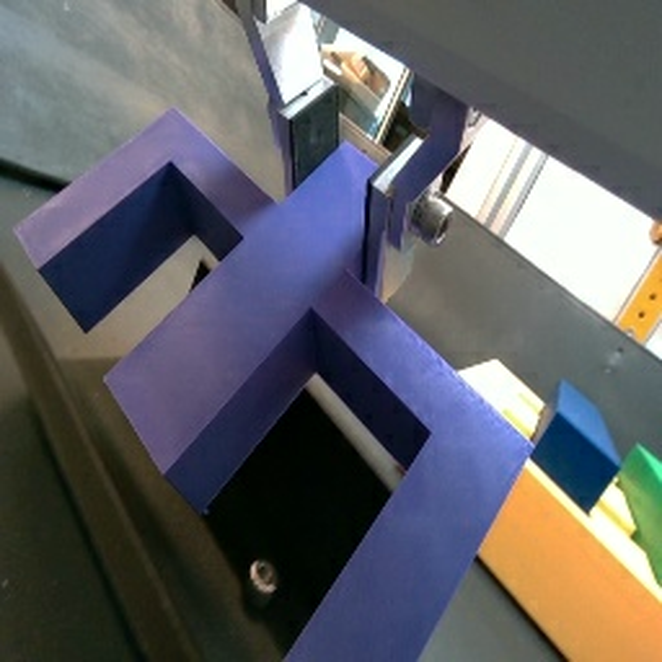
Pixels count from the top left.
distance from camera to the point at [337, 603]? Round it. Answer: Maybe 12 cm.
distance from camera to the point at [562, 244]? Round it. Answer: Maybe 70 cm.
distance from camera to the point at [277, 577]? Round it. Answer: Maybe 14 cm.
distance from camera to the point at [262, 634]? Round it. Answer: Maybe 12 cm.
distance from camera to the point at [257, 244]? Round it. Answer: Maybe 19 cm.
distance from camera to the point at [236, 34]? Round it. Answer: Maybe 45 cm.
